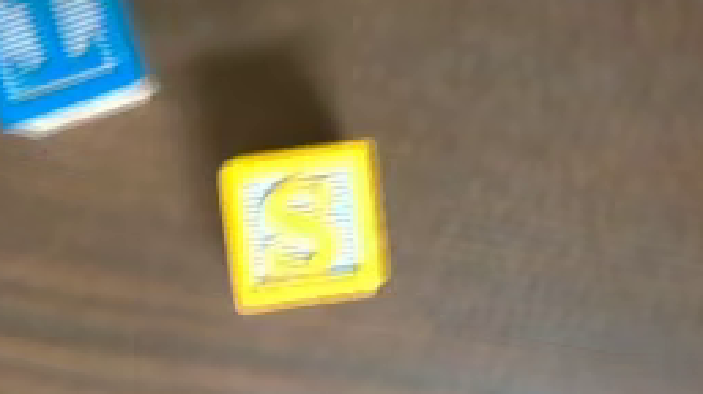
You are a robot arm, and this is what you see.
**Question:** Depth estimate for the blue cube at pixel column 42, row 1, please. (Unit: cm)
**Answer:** Roughly 17.3 centimeters.

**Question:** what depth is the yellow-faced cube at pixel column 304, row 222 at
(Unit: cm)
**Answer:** I'd estimate 18.1 centimeters.

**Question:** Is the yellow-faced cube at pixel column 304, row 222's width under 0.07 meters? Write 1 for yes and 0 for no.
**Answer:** 1

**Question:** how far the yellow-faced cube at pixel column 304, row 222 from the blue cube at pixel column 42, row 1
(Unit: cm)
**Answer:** Roughly 6.7 centimeters in a straight line.

